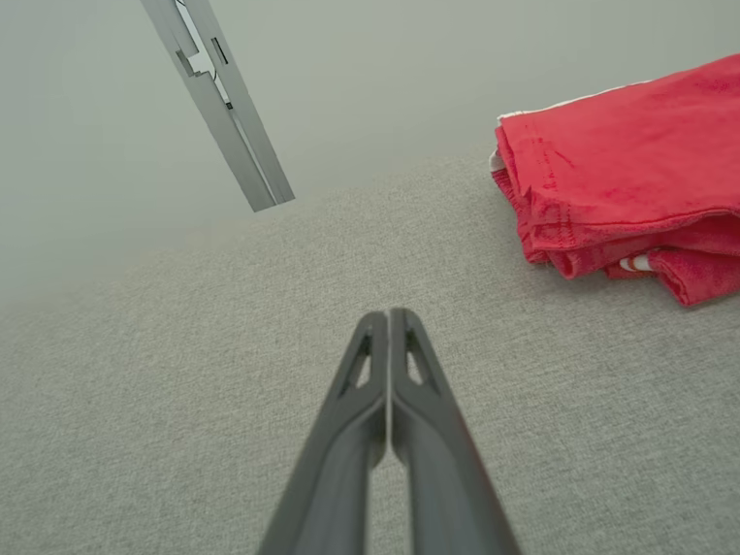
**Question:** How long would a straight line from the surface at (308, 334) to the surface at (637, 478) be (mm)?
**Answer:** Approximately 176mm.

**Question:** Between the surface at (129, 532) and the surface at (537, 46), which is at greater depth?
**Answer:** The more distant is the surface at (537, 46).

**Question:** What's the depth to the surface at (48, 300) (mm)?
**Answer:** Roughly 449mm.

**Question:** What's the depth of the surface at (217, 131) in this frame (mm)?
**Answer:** I'd say 723mm.

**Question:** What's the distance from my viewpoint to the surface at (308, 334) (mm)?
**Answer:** Its depth is about 279mm.

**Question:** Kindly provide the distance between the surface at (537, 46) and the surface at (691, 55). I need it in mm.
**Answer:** It comes to 236mm.

